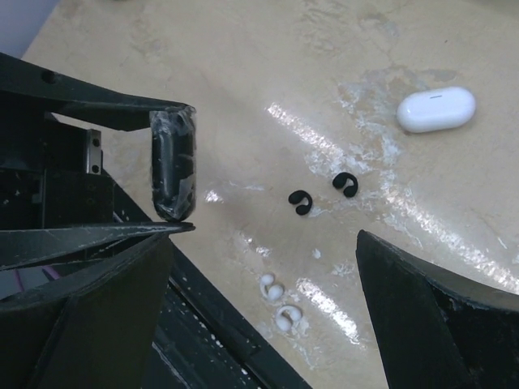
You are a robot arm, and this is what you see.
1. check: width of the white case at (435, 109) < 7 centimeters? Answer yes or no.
Yes
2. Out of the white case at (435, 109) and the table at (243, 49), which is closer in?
The white case
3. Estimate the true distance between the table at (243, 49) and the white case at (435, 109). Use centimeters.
23.6 centimeters
